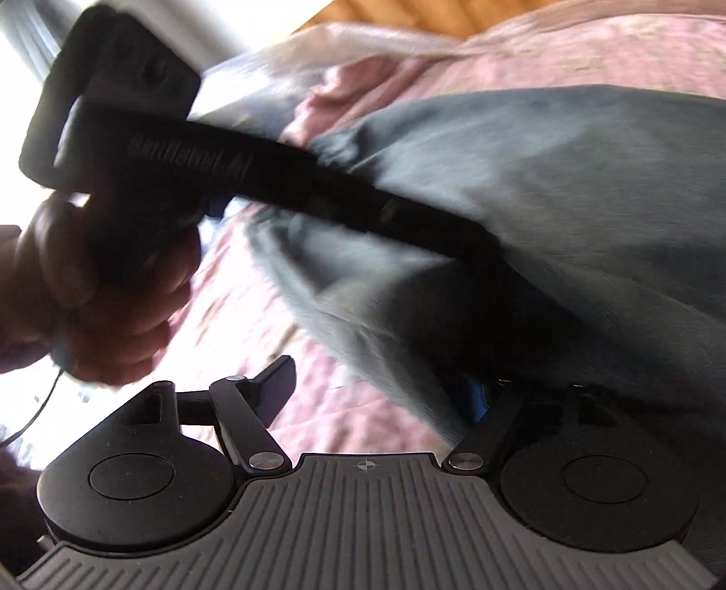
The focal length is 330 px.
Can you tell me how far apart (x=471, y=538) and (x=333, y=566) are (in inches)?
0.79

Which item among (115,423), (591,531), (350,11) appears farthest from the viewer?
(350,11)

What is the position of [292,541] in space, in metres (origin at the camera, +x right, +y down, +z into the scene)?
(-0.011, 0.037, 0.037)

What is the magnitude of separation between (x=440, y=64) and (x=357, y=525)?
0.609m

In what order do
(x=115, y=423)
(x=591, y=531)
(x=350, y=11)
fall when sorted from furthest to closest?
1. (x=350, y=11)
2. (x=115, y=423)
3. (x=591, y=531)

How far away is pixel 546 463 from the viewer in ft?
0.166

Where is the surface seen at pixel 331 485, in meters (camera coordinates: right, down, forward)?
(-0.006, 0.034, 0.049)

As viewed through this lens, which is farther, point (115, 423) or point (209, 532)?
point (115, 423)

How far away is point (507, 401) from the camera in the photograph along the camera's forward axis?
3.08 inches

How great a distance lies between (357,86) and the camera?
512mm

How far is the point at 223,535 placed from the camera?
0.036m

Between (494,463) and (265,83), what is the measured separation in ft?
2.540

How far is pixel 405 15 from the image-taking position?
445mm

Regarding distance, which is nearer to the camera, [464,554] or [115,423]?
[464,554]

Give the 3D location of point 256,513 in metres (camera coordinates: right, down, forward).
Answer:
(-0.018, 0.036, 0.042)

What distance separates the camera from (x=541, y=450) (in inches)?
2.14

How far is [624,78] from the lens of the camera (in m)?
0.216

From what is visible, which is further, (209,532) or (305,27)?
(305,27)

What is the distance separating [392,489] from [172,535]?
3.7 centimetres

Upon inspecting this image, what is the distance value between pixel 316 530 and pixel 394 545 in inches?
0.46

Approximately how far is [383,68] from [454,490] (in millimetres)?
624

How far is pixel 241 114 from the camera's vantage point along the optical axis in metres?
0.667

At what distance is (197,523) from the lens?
37mm
